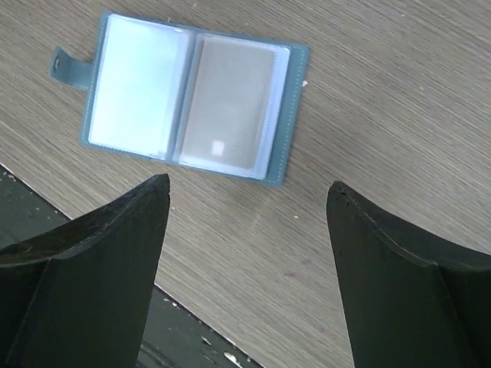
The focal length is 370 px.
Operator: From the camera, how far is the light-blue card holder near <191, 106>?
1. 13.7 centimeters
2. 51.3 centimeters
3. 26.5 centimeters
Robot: 3
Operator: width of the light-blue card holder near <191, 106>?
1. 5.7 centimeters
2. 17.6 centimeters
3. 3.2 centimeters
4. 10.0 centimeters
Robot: 4
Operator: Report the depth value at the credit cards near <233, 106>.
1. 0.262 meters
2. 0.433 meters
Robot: 1
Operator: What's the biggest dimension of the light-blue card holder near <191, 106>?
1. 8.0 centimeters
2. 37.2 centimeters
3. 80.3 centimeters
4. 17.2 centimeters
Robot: 4
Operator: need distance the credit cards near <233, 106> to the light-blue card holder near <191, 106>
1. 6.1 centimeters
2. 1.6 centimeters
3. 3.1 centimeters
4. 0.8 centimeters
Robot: 3
